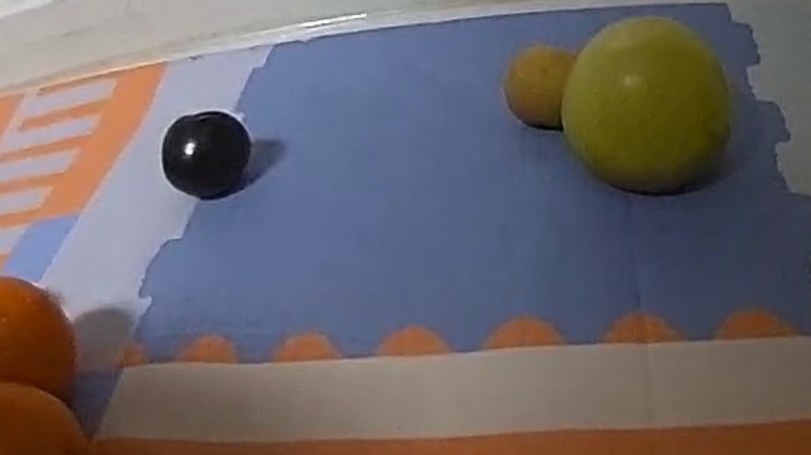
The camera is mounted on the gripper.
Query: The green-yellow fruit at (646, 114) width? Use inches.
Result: 1.8
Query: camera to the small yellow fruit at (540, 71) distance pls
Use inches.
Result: 10.0
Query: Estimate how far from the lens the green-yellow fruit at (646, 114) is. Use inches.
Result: 8.5
